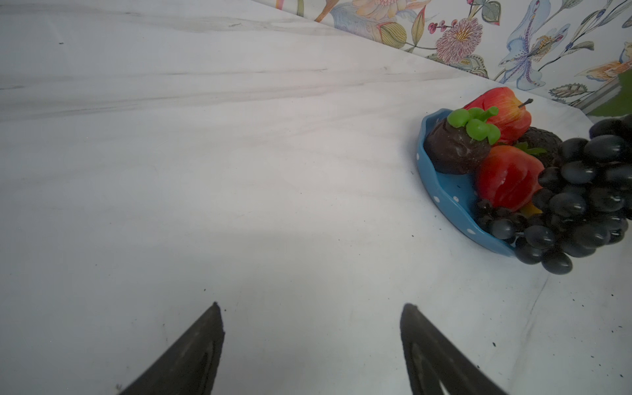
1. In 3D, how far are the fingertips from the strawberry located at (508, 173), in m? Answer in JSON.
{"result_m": 0.234}
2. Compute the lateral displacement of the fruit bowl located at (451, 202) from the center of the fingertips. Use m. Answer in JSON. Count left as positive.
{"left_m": -0.135}
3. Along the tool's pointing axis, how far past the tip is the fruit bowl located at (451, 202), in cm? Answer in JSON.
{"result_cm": 12.7}
